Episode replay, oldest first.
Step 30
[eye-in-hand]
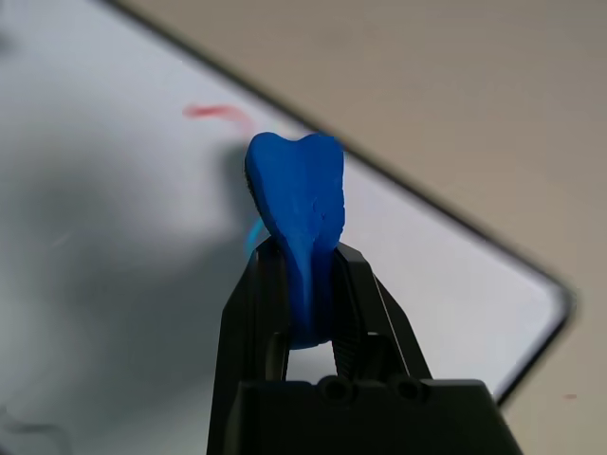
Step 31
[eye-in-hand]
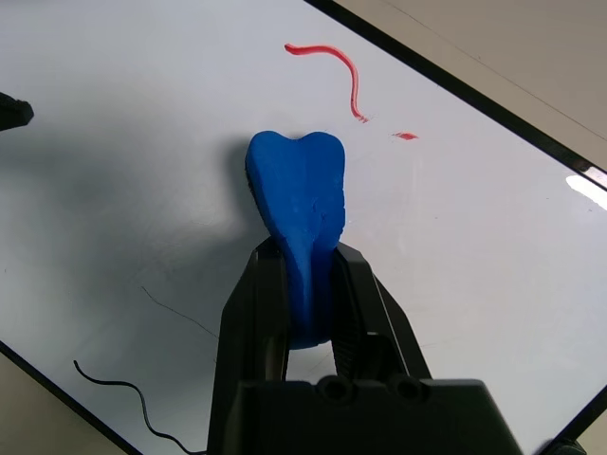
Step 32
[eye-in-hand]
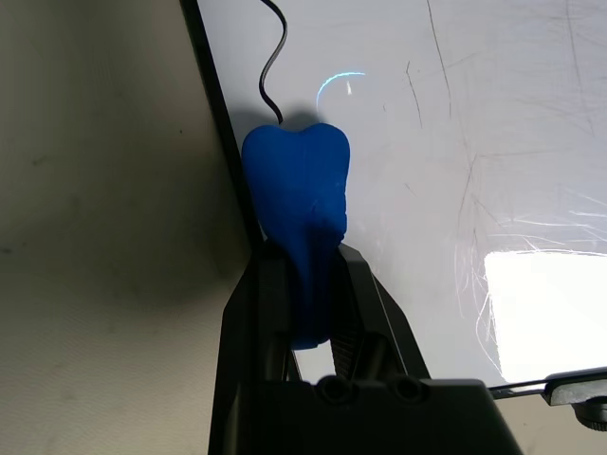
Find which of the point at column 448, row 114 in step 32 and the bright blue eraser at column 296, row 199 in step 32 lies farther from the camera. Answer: The point at column 448, row 114 in step 32
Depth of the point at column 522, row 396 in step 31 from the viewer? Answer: Approx. 0.178 metres
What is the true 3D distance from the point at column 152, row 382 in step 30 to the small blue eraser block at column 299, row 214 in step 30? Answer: Approx. 0.113 metres
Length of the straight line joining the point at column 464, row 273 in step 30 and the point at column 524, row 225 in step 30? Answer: Approx. 0.041 metres
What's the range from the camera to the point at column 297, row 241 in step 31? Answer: Approx. 0.119 metres
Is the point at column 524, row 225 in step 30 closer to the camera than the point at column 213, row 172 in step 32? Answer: No
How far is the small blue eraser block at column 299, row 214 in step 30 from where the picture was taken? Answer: Approx. 0.118 metres
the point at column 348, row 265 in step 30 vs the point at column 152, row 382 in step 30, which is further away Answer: The point at column 152, row 382 in step 30
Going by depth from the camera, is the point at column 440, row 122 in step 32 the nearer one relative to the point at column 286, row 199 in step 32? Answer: No
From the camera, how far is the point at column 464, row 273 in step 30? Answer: Approx. 0.184 metres
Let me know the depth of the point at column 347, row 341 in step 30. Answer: Approx. 0.096 metres
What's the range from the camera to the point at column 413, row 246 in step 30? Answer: Approx. 0.183 metres
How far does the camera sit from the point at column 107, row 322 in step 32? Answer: Approx. 0.135 metres
